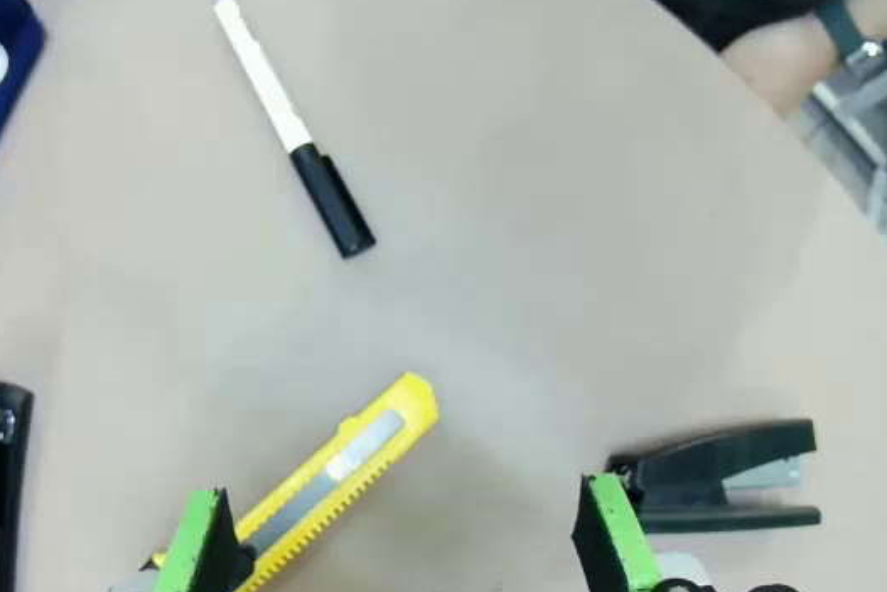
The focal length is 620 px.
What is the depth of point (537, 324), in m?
0.259
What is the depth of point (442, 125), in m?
0.264
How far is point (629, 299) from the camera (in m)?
0.266
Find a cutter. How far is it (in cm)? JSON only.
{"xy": [343, 473], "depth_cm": 24.1}
